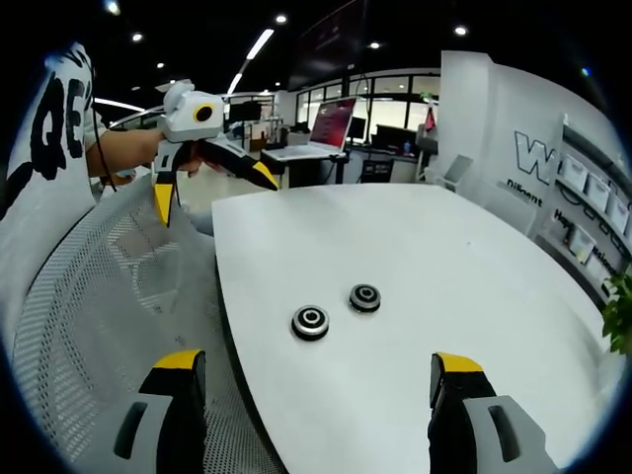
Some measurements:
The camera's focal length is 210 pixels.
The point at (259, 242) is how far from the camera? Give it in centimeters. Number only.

39.2

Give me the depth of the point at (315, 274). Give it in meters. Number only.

0.328

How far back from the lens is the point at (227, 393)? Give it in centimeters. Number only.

16.7

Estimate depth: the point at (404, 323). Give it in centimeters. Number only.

25.5

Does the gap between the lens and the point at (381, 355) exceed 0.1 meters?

yes

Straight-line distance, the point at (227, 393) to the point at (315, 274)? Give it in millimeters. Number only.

216

